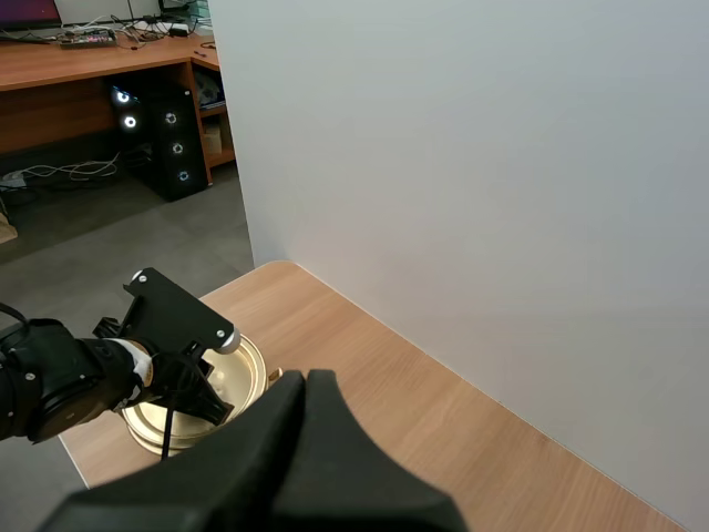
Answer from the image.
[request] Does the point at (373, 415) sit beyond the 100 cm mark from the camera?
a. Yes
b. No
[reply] b. No
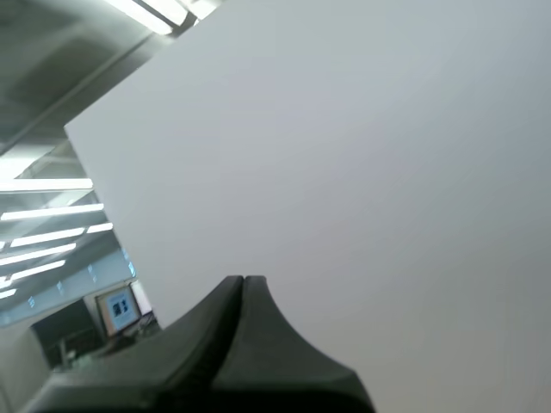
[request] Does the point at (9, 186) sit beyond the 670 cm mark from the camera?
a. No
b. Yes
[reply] a. No
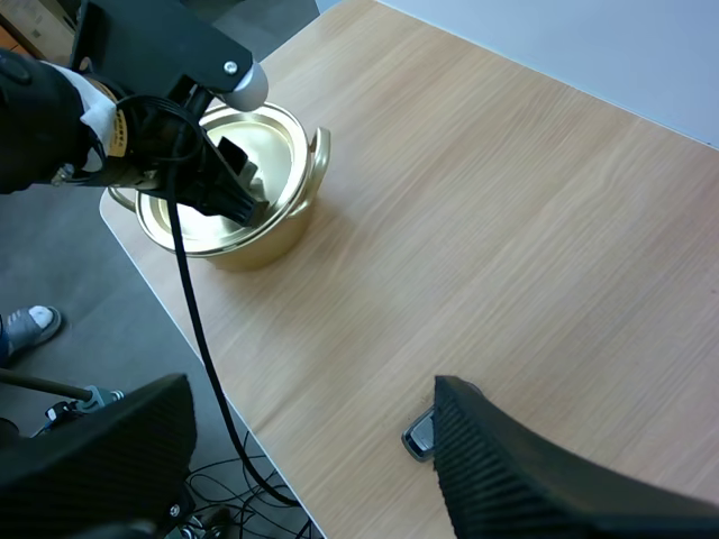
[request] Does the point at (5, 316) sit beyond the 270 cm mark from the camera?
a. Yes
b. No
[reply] b. No
